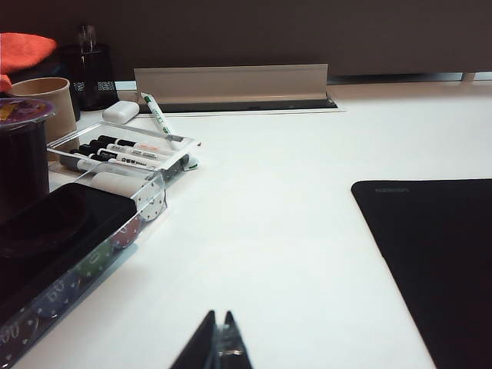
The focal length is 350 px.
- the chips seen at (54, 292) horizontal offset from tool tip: 0.129m left
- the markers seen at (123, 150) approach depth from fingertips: 0.353m
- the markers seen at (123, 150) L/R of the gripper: left
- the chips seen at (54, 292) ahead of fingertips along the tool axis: 0.111m
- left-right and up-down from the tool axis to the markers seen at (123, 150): 0.162m left; 0.100m down
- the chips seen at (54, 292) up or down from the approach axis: down
